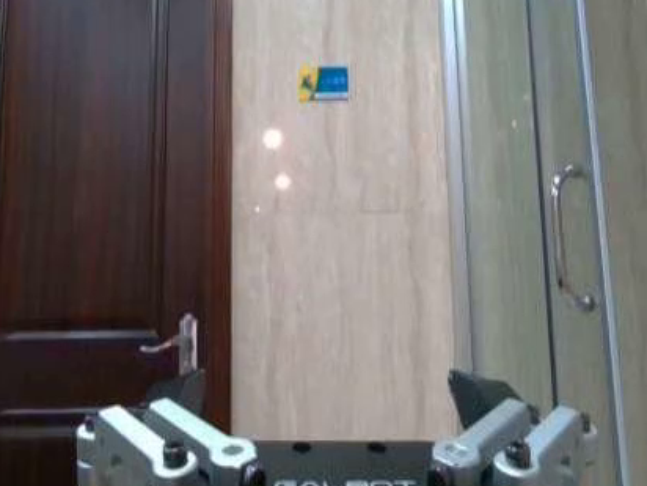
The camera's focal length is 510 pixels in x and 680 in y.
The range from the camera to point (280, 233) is 1136 mm.
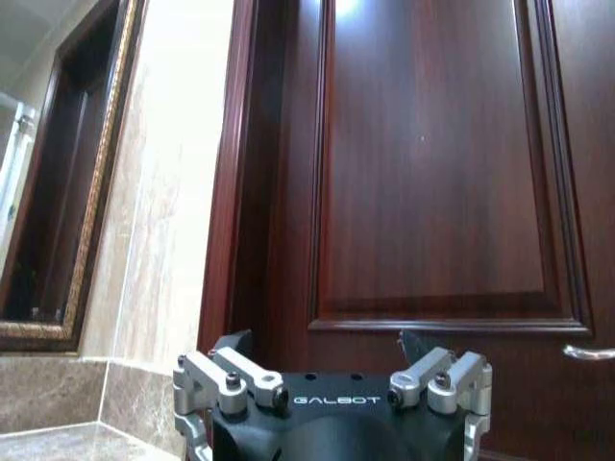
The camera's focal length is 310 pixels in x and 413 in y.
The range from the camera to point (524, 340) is 401 mm.
